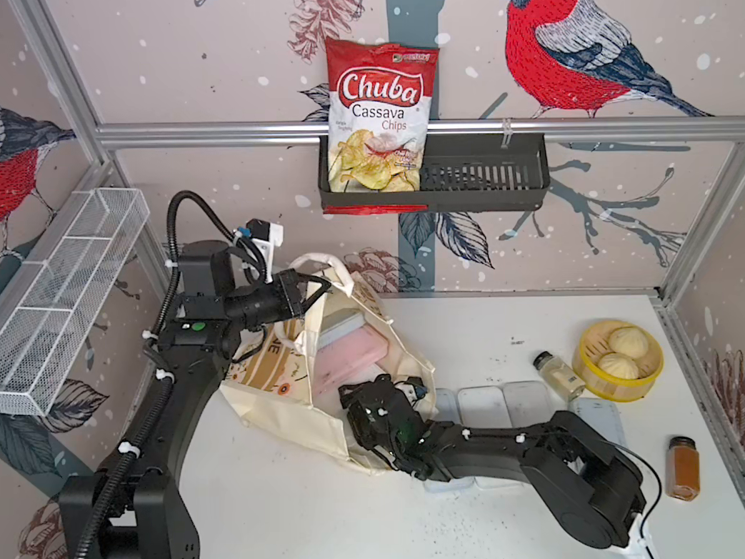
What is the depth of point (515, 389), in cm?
103.4
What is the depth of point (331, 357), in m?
1.002
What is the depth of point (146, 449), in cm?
48.0
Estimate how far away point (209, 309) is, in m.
0.653
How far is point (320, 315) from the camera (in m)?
0.789
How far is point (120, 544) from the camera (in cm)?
46.9
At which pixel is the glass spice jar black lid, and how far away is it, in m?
(557, 374), 1.041 m
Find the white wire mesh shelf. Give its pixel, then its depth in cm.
(92, 255), 87.4 cm
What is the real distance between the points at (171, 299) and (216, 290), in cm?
5.7
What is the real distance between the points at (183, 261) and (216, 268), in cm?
3.9
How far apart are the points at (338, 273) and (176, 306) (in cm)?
25.4
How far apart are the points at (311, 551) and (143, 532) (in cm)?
46.0
